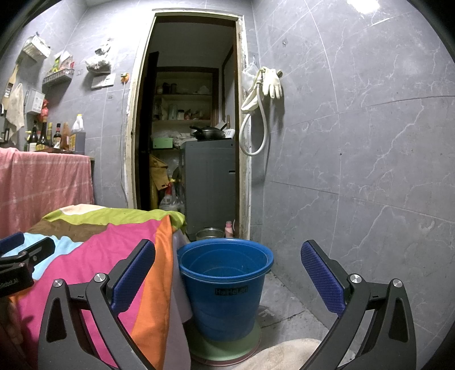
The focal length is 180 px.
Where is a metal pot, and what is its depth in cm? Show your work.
Position in the image: (207, 133)
Edge pixels: (192, 133), (224, 133)
Size in pixels = 224 - 192 = 32 px
Physical size: about 29.9 cm
Distance from the camera = focal length * physical size / size in pixels = 180 * 29.9 / 32 = 168.2 cm
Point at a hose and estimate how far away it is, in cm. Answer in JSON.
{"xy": [258, 85], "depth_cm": 85.1}
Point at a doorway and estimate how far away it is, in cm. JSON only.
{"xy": [185, 80], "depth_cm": 204.7}
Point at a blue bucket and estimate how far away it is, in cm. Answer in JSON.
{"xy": [223, 273], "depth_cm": 56.7}
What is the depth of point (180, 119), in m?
2.07
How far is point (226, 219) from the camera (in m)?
1.46
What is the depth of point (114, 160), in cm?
84.9
